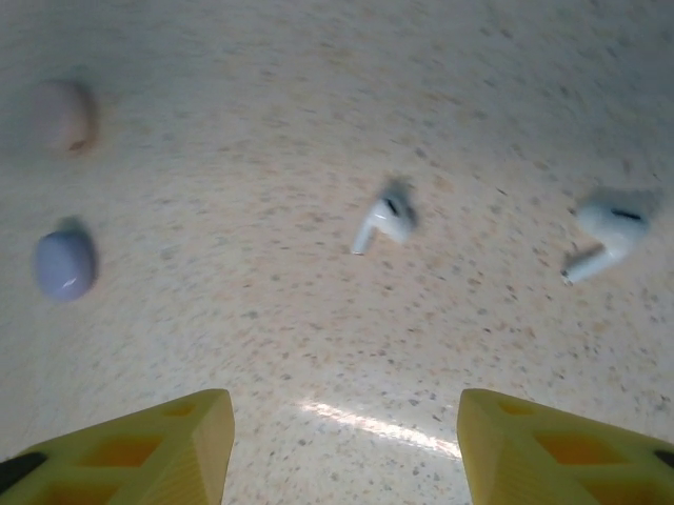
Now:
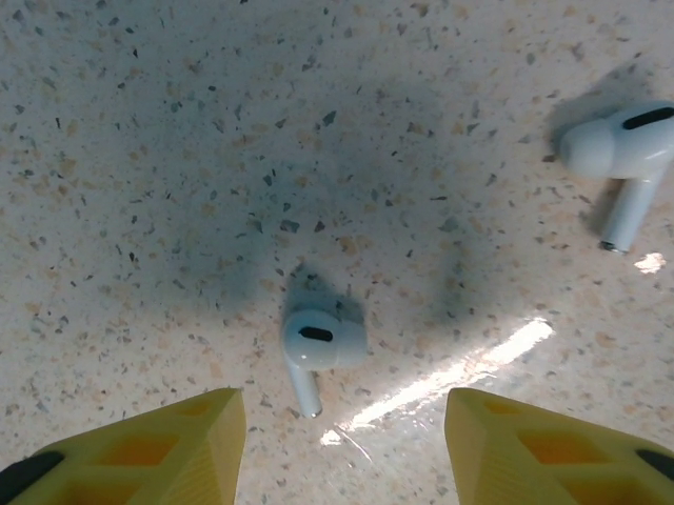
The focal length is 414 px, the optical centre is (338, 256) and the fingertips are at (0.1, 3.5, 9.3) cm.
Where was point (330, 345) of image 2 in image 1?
[394, 219]
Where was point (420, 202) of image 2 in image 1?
[491, 187]
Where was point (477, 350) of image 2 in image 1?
[460, 287]
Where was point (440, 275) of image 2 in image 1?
[472, 232]
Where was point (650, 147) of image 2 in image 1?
[618, 229]
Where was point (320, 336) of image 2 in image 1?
[393, 209]
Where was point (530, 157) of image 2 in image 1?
[563, 203]
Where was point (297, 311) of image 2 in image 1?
[390, 194]
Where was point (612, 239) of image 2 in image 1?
[568, 271]
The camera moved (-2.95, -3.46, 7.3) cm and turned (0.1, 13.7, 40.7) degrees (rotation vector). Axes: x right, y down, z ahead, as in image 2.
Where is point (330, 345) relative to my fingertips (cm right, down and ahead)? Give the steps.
Match in image 1: (394, 219)
Lens distortion: small
Without the rotation = (394, 219) rotated by (-0.1, -13.7, -40.7) degrees = (265, 226)
Shift in y = 226 - 345 = -119 px
Pixels from centre = 226 - 256 = -30 px
Depth = (focal length · move down - pixels from centre · move ahead) / shift = (414 · (-3.46) - (-30) · 7.3) / (-119) = (-1432.44 - (-219)) / (-119) = -1213.44 / (-119) = 10.2 cm
Right of the camera = (x - centre x) · depth / focal length = (330 - 338) · 10.2 / 414 = -0.2 cm
Down from the camera = (y - centre y) · depth / focal length = (345 - 256) · 10.2 / 414 = 2.2 cm
From the fingertips = (right, down, depth) - fingertips = (-0.2, 2.2, 10.2) - (0.1, 3.5, 9.3) = (-0.3, -1.3, 0.9) cm
Between the fingers? maybe
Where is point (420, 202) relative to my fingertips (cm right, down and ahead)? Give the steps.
Match in image 1: (491, 187)
Lens distortion: small
Without the rotation = (491, 187) rotated by (-0.1, -13.7, -40.7) degrees = (317, 144)
Shift in x = 317 - 420 = -103 px
Pixels from centre = 317 - 338 = -21 px
Depth = (focal length · move right - pixels from centre · move ahead) / shift = (414 · (-2.95) - (-21) · 7.3) / (-103) = (-1221.3 - (-153.3)) / (-103) = -1068 / (-103) = 10.4 cm
Right of the camera = (x - centre x) · depth / focal length = (420 - 338) · 10.4 / 414 = 2.1 cm
Down from the camera = (y - centre y) · depth / focal length = (202 - 256) · 10.4 / 414 = -1.4 cm
From the fingertips = (right, down, depth) - fingertips = (2.1, -1.4, 10.4) - (0.1, 3.5, 9.3) = (2.0, -4.9, 1.1) cm
Between the fingers? no
